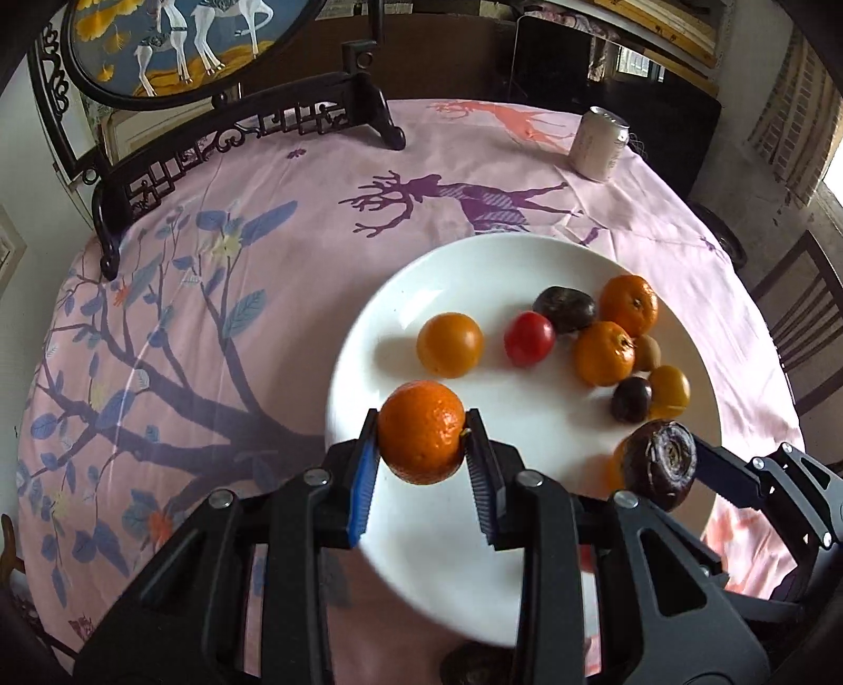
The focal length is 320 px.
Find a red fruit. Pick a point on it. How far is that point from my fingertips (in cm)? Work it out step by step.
Where the fingertips would meet: pixel (420, 418), depth: about 13.1 cm
Red fruit: pixel (528, 339), depth: about 17.7 cm
Ahead = object depth - fingertip depth = 17.7 - 13.1 = 4.6 cm
Right of the fingertips: about 6.1 cm
Down from the fingertips: about -3.2 cm
Distance = sqrt(ahead^2 + right^2 + down^2) = sqrt(4.6^2 + 6.1^2 + (-3.2)^2) = 8.3 cm
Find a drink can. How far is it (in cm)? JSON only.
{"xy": [601, 139], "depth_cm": 29.2}
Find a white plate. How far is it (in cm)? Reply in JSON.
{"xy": [422, 540], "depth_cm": 13.7}
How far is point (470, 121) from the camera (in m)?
0.401
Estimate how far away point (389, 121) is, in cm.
33.4
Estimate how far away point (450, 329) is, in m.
0.167
